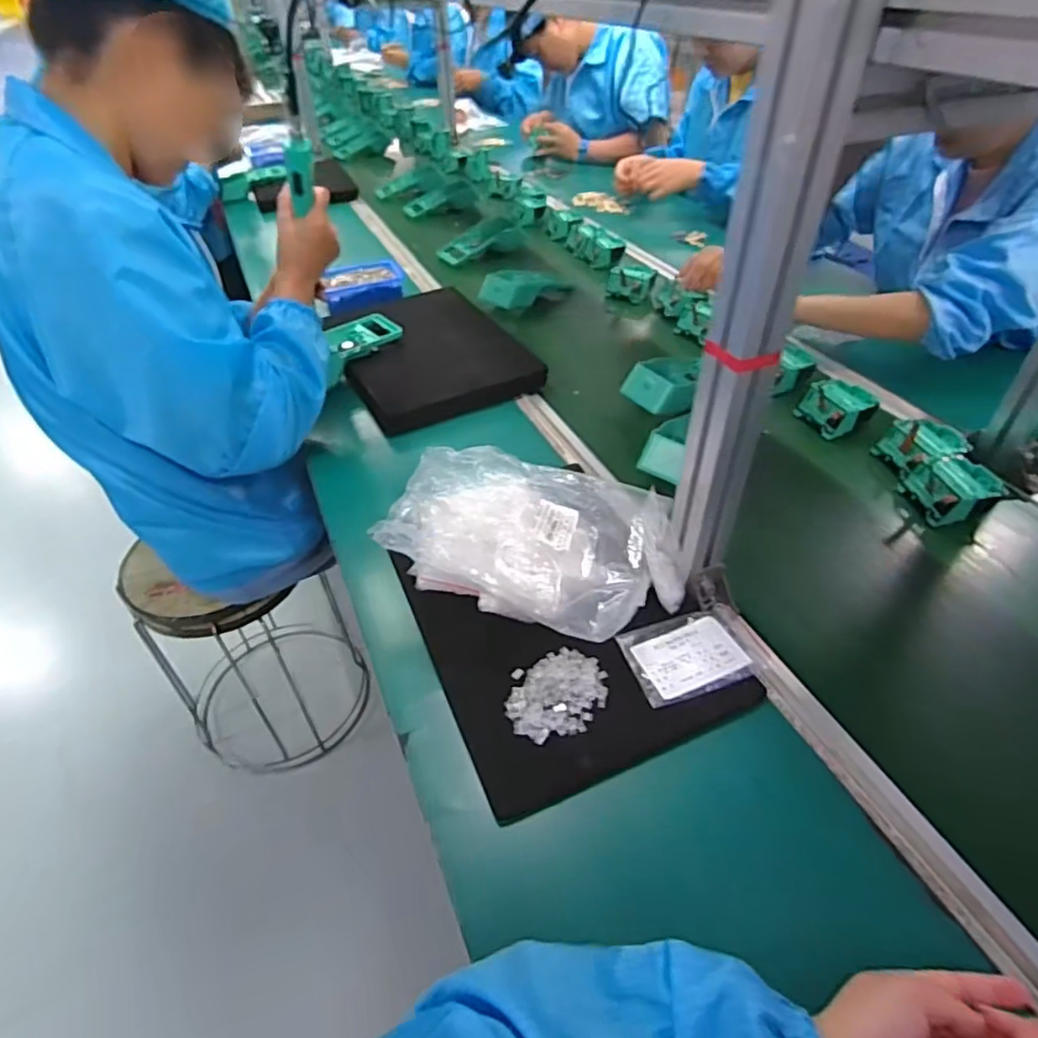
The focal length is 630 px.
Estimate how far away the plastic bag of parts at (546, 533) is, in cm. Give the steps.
Edges: (389, 509), (685, 595)
Actual span ≈ 30.5 cm
Span in pixels = √((685 − 389)² + (595 − 509)²) = 308 px
Depth = focal length × actual span ÷ span in pixels = 630 × 30.5 ÷ 308 = 62.4 cm
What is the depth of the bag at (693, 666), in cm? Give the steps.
Edges: (634, 675), (737, 641)
Actual span ≈ 9.8 cm
Span in pixels = √((737 − 634)² + (675 − 641)²) = 108 px
Depth = focal length × actual span ÷ span in pixels = 630 × 9.8 ÷ 108 = 57.2 cm
